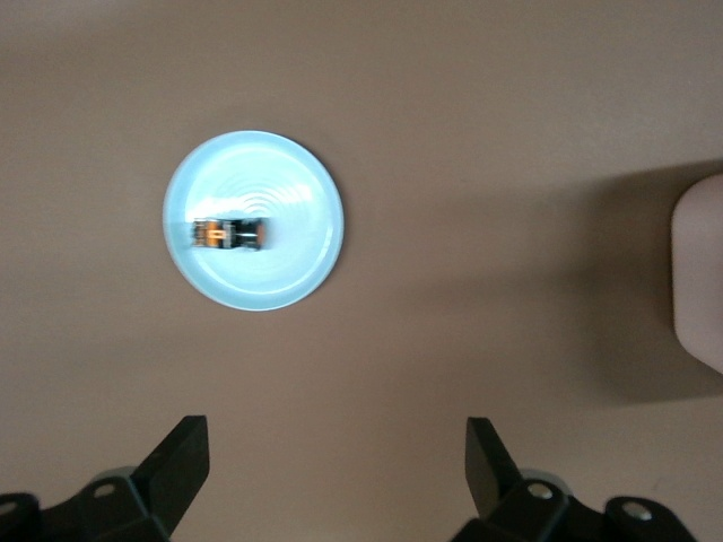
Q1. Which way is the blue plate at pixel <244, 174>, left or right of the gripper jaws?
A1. left

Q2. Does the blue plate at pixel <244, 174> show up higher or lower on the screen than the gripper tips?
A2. higher

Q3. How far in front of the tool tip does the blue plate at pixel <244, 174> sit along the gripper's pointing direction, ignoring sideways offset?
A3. roughly 12.0 inches

